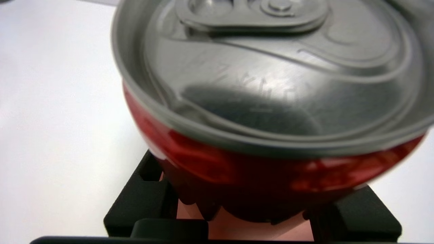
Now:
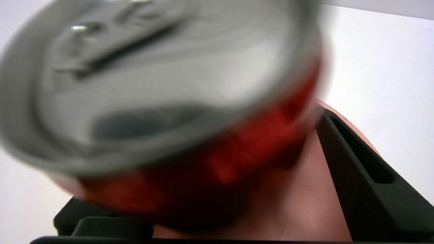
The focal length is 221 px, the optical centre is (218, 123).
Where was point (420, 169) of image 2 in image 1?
[387, 180]
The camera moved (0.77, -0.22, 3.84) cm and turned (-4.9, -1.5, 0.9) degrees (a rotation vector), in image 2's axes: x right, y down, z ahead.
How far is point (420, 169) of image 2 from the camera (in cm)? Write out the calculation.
In image 1: (387, 180)
Lens distortion: small
Without the rotation = (387, 180) rotated by (4.9, 1.5, -0.9) degrees = (394, 158)
Shift in x = 394 − 420 = -26 px
Pixels from centre = 394 − 218 = 176 px
Depth = (focal length × move right − pixels from centre × move ahead) / shift = (221 × 0.77 − 176 × 3.84) / (-26) = (170.17 − 675.84) / (-26) = -505.67 / (-26) = 19.4 cm
